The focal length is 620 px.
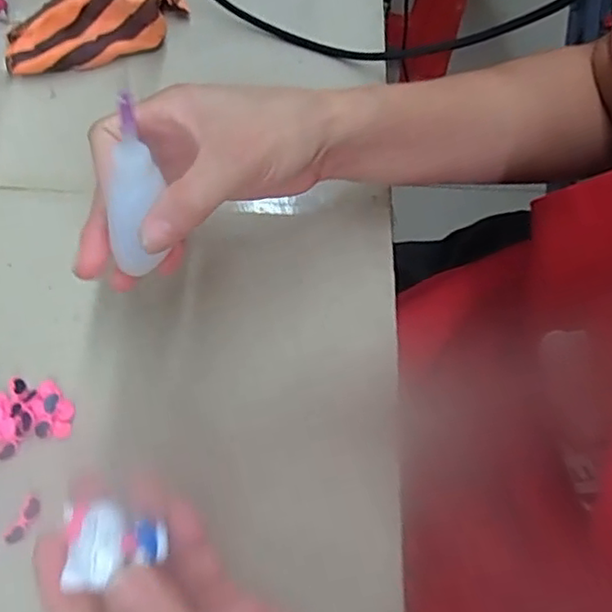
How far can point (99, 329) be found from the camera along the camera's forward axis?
0.34 metres

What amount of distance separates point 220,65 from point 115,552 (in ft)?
1.06

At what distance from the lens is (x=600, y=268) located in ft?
0.90

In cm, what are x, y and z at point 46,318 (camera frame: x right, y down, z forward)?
(-14.8, 0.6, 33.4)

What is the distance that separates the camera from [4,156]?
0.37 m

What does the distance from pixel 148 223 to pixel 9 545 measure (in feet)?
0.58

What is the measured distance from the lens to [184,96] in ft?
0.90

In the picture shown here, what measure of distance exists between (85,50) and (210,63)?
8.6 centimetres

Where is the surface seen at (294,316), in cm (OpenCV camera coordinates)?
(-1.1, 0.4, 35.9)

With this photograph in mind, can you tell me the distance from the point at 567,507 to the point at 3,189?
1.184 feet

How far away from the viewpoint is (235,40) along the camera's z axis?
418 millimetres

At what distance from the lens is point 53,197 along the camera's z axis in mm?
362

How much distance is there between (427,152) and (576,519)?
0.20 m

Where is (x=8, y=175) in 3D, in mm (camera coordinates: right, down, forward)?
(-192, -84, 365)

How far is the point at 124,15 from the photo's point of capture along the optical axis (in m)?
0.38

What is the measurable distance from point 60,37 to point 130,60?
50 millimetres

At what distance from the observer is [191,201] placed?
0.850 ft

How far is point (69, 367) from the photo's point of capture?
12.78 inches
